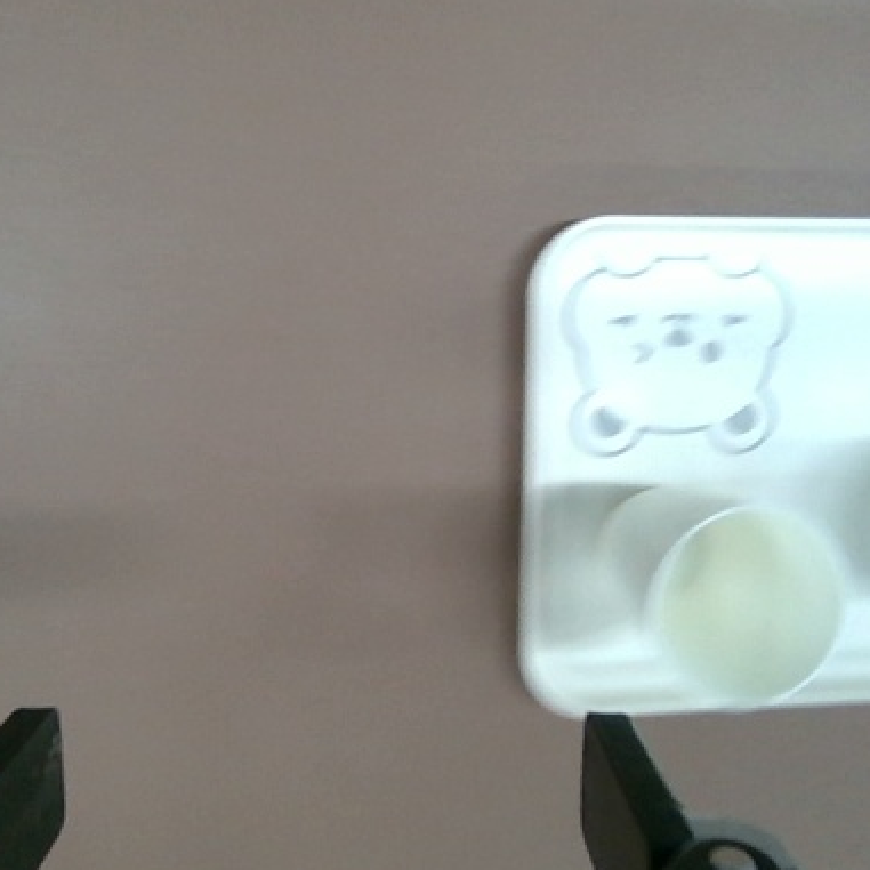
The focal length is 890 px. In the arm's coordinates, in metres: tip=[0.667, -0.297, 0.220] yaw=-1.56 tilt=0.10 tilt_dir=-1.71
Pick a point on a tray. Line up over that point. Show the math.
Tray: pixel (772, 359)
Spot straight below the gripper: (302, 518)
Error right in the image ≈ 0.212 m
Error up in the image ≈ 0.064 m
Image right, in the arm's axes = (cos(yaw), sin(yaw)) = (cos(-1.56), sin(-1.56)) = (0.011, -1.000)
Image up, in the arm's axes = (-sin(yaw), cos(yaw)) = (1.000, 0.011)
Move = error right × image right + error up × image up = 0.212 × (0.011, -1.000) + 0.064 × (1.000, 0.011) = (0.066, -0.211) m
Goal = tip + move = (0.667, -0.297) + (0.066, -0.211) = (0.733, -0.508) m
Length of the move = √(0.066² + (-0.211)²) = 0.221 m
Already lined up (within 0.02 m)? 0.221 ≥ 0.02, so no
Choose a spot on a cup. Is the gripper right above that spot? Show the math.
Cup: pixel (738, 585)
Spot straight below the gripper: (302, 518)
Error right in the image ≈ 0.196 m
Error up in the image ≈ -0.038 m
Image right, in the arm's axes = (cos(yaw), sin(yaw)) = (cos(-1.56), sin(-1.56)) = (0.011, -1.000)
Image up, in the arm's axes = (-sin(yaw), cos(yaw)) = (1.000, 0.011)
Move = error right × image right + error up × image up = 0.196 × (0.011, -1.000) + (-0.038) × (1.000, 0.011) = (-0.036, -0.196) m
Goal = tip + move = (0.667, -0.297) + (-0.036, -0.196) = (0.631, -0.493) m
Length of the move = √((-0.036)² + (-0.196)²) = 0.199 m
Lined up (within 0.02 m)? 0.199 ≥ 0.02, so no
